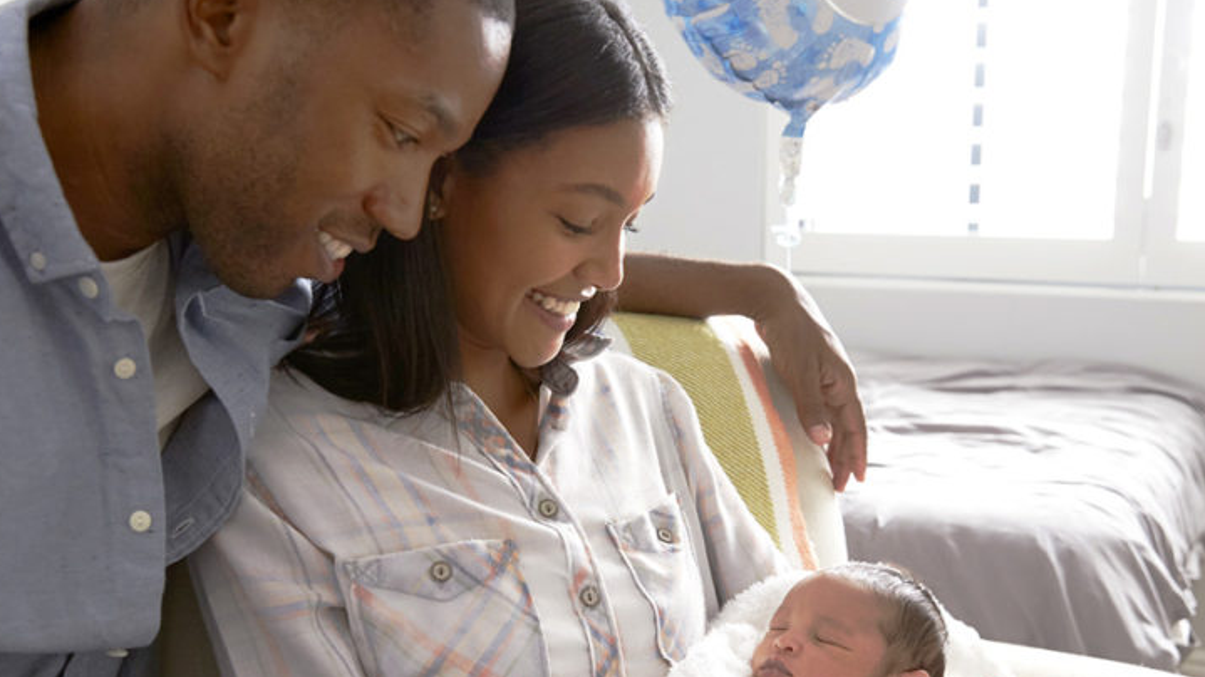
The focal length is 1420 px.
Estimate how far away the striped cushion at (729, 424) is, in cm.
161.3
